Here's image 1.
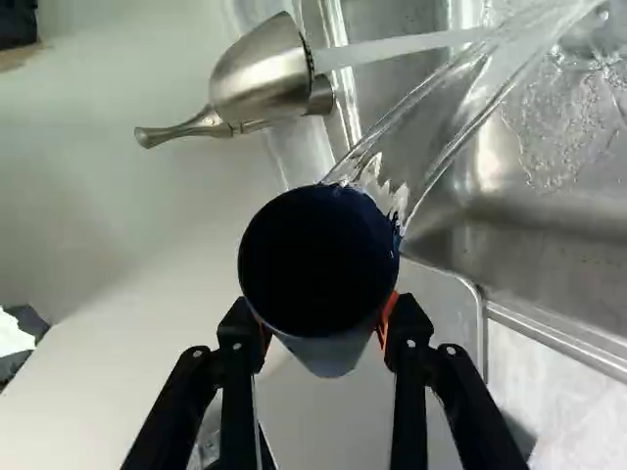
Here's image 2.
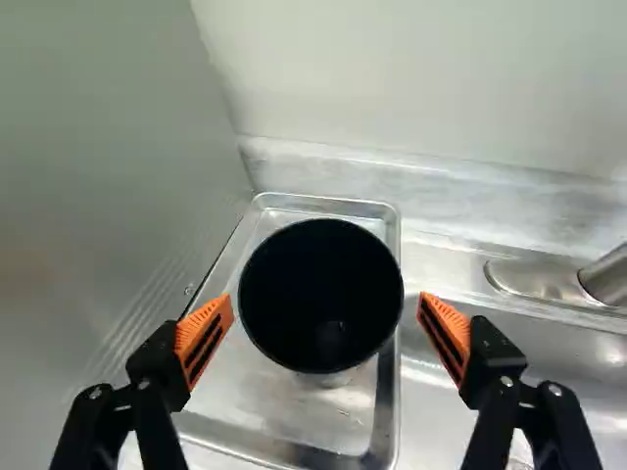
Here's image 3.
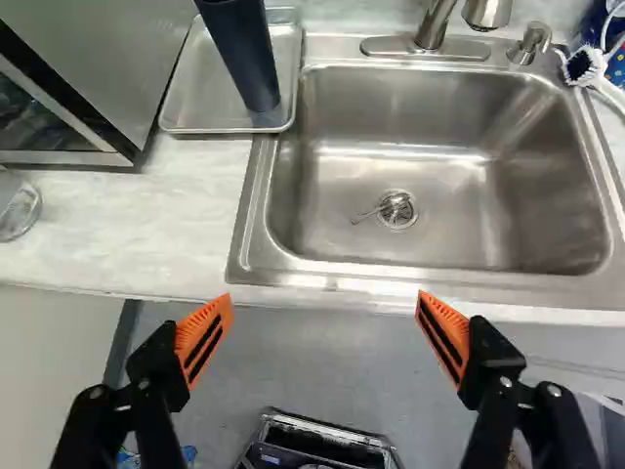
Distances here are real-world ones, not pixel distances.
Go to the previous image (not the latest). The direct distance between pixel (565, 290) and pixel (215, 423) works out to 0.426m.
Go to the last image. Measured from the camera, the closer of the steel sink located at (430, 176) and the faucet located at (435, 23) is the faucet.
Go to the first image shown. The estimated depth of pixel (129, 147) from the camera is 0.345m.
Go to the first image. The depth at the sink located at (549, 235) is 0.325m.
